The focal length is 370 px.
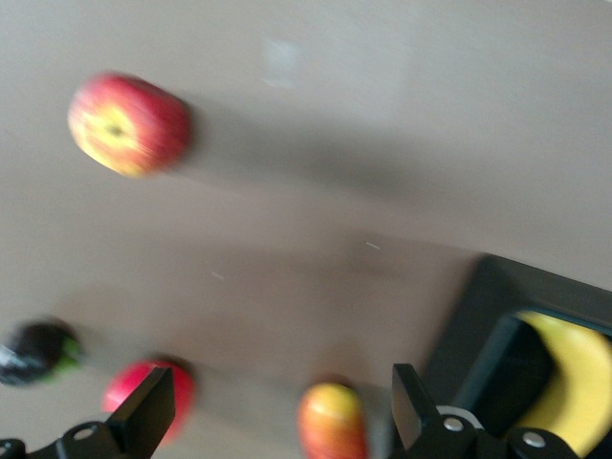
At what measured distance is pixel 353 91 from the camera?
0.895 ft

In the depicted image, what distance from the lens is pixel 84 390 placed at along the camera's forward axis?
42.6cm

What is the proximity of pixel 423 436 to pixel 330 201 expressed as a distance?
22.1cm

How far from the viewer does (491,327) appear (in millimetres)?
233

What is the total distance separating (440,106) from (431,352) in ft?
0.691

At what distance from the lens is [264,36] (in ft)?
0.879

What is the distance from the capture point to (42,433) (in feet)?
1.527

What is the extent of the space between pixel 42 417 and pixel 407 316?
46.1 cm

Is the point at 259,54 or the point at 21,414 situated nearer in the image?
the point at 259,54

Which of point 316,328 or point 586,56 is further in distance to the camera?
point 316,328

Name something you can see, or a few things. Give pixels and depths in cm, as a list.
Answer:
- tray (497,316): 23.0 cm
- mango (331,421): 33.2 cm
- red-yellow apple (127,124): 24.8 cm
- small dark fruit (38,349): 36.1 cm
- pomegranate (184,390): 36.5 cm

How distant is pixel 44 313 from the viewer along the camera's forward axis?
393 mm

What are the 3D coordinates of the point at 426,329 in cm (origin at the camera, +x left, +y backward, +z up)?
(-10.7, -33.5, -8.7)

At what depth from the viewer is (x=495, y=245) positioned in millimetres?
299

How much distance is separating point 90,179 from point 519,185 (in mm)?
359

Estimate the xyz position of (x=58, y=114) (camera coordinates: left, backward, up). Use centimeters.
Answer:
(21.2, -31.1, 10.1)

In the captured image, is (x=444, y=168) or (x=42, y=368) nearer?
(x=444, y=168)

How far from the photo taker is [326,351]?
14.12 inches
